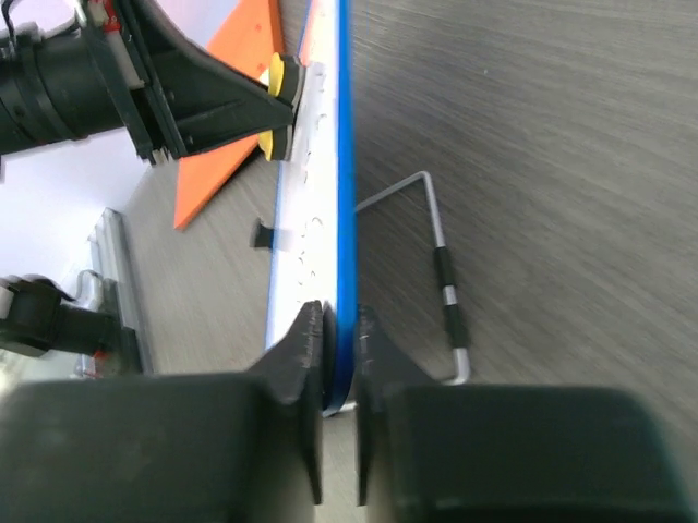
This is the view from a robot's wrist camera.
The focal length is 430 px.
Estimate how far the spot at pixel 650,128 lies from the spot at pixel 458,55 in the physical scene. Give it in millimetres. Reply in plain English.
The segment joining the spot at pixel 458,55 and the spot at pixel 650,128 has a length of 157 millimetres.
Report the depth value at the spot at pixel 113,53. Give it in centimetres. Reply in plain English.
Seen from the camera, the spot at pixel 113,53 lies at a depth of 22.4 centimetres.
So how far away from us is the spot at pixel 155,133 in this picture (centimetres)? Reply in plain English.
Seen from the camera, the spot at pixel 155,133 lies at a depth of 26.2 centimetres.
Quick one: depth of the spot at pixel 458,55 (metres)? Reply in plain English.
The z-distance from the camera to the spot at pixel 458,55 is 0.326 metres.
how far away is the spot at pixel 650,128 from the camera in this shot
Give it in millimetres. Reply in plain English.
From the lens, the spot at pixel 650,128 is about 218 millimetres away.
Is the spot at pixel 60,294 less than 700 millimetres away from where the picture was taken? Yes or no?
Yes.
